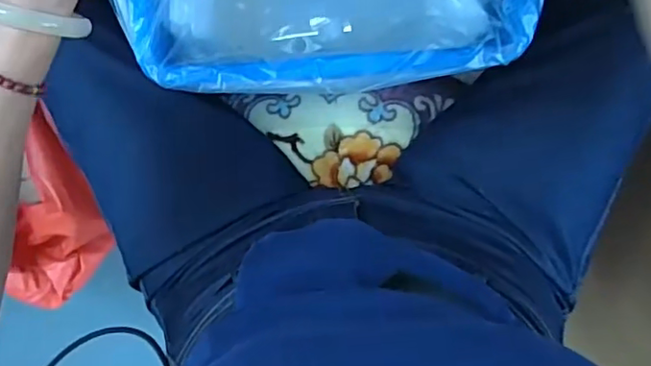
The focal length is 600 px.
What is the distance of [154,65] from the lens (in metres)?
0.52

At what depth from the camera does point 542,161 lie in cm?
56.5

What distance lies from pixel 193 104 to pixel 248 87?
0.201 feet

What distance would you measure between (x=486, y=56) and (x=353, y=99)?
0.15 meters

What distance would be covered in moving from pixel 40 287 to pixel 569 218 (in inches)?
26.50

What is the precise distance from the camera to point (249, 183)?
556mm

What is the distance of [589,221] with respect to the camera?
1.842 feet

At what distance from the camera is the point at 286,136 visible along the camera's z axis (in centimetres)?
62.8

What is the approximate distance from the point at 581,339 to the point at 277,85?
23.13 inches

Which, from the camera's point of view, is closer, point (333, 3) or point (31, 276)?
point (333, 3)

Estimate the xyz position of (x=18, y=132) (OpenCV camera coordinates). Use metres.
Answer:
(-0.185, -0.030, 0.333)

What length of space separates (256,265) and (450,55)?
9.70 inches

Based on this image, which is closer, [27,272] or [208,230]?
[208,230]

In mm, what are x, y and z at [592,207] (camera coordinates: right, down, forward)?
(225, 18, 558)

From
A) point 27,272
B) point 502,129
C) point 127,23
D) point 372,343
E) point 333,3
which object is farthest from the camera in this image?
point 27,272

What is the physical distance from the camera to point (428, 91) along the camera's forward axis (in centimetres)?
65.7

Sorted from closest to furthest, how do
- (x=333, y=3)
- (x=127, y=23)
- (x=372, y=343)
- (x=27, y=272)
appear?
(x=372, y=343) < (x=127, y=23) < (x=333, y=3) < (x=27, y=272)

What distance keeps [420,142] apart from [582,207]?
155mm

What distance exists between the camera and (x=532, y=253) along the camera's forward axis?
0.55 m

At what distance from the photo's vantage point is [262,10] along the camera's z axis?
656 millimetres

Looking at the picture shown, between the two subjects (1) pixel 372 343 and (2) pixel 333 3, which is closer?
(1) pixel 372 343

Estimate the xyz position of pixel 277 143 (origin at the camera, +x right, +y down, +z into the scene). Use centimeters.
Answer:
(-5.4, -4.3, 63.0)

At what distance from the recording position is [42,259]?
833mm
